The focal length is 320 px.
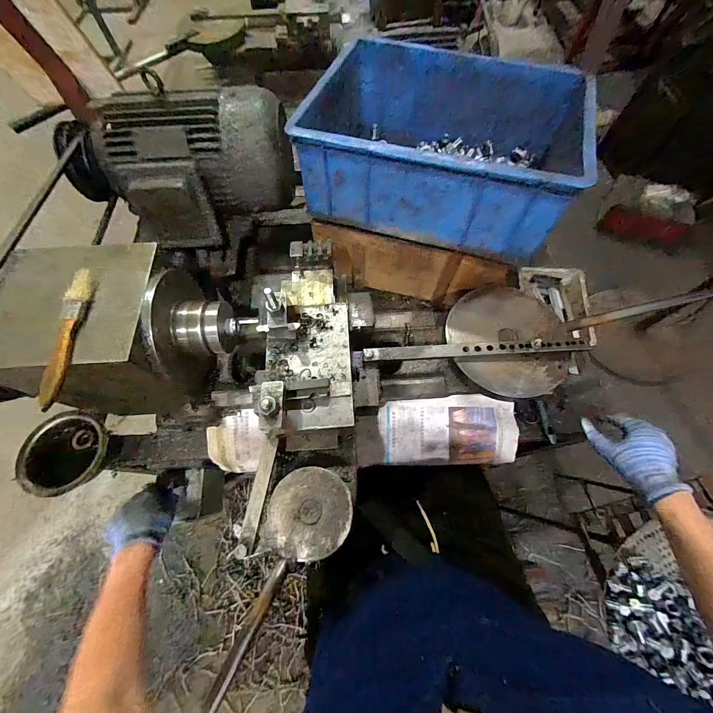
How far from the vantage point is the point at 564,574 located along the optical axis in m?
1.089

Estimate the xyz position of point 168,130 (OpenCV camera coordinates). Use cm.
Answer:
(-29.0, -34.8, 49.3)

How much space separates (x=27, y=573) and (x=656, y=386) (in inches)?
104.70

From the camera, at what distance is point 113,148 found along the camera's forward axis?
519 millimetres

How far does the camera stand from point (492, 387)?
1.558ft

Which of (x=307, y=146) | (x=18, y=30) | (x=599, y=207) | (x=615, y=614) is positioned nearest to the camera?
(x=307, y=146)

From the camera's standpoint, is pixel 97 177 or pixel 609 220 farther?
pixel 609 220

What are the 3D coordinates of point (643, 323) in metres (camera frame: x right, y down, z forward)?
(1.241, -0.145, 1.385)

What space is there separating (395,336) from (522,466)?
93.7 centimetres

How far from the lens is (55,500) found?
1.207 metres

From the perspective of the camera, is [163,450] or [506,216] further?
[163,450]

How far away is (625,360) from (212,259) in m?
1.836

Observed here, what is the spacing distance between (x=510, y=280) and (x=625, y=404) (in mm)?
1260

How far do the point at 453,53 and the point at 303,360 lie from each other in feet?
1.901

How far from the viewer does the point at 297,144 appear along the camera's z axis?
1.465ft

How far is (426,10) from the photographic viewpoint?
2.771ft

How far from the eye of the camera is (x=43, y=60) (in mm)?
607

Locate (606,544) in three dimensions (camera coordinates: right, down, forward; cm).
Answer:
(45.0, 33.8, 57.5)

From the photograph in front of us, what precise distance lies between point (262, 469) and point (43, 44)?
86.4cm

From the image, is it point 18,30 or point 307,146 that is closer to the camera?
point 307,146

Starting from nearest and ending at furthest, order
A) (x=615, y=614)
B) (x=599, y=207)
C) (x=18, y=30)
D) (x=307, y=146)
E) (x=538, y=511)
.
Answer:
(x=307, y=146), (x=615, y=614), (x=18, y=30), (x=538, y=511), (x=599, y=207)

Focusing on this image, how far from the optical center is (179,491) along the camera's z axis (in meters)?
0.581

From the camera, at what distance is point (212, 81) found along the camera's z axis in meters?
1.016
